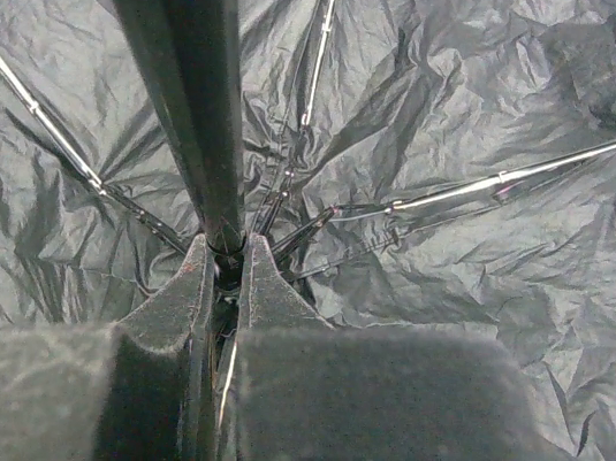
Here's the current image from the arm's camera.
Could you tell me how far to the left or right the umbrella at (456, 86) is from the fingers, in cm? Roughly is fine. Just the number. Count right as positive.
+13
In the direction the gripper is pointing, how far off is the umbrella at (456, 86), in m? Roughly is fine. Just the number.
0.14
